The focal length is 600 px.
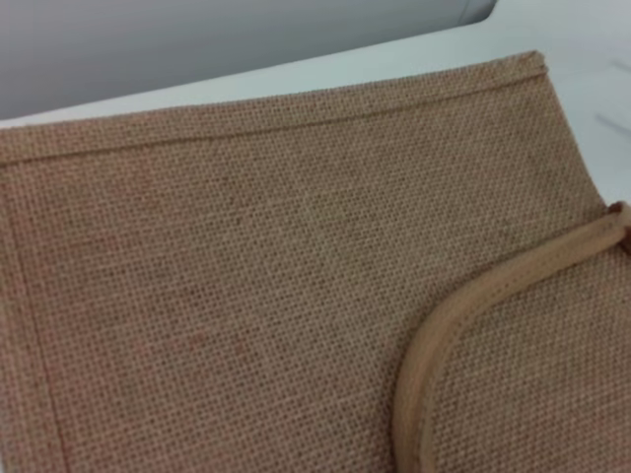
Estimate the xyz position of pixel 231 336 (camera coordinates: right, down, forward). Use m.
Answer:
(-0.022, 0.027, 0.170)

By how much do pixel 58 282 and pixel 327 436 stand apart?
84 millimetres

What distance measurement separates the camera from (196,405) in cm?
15.9

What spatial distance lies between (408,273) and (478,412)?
47mm

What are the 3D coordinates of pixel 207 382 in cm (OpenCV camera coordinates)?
(-2.7, 3.9, 16.2)

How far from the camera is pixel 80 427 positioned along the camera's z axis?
150 mm

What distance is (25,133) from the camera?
0.177 m

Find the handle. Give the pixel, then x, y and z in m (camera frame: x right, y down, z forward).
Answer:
(463, 326), at (0.048, 0.027, 0.189)

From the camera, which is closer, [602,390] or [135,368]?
[135,368]

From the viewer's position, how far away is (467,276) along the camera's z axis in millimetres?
201

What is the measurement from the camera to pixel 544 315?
0.668ft

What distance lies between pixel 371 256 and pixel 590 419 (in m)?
0.083

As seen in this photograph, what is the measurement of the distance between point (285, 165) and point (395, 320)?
62 mm

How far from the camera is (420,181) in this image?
0.697 ft

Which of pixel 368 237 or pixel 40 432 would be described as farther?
pixel 368 237

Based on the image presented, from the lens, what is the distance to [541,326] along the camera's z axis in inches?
7.91

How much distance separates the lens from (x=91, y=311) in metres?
0.163
